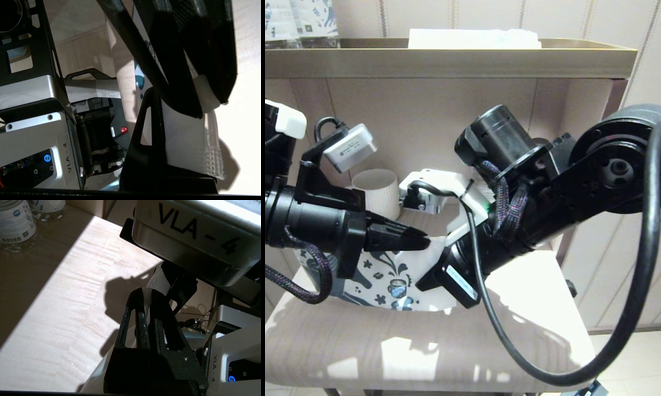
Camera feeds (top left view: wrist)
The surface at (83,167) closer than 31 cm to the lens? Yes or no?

no

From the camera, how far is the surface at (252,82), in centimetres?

18.9 cm

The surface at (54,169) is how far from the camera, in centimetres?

36.3 cm

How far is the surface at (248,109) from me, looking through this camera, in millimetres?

189 mm

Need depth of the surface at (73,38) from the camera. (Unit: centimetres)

108.6 cm

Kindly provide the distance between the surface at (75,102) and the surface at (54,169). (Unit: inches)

18.2 in

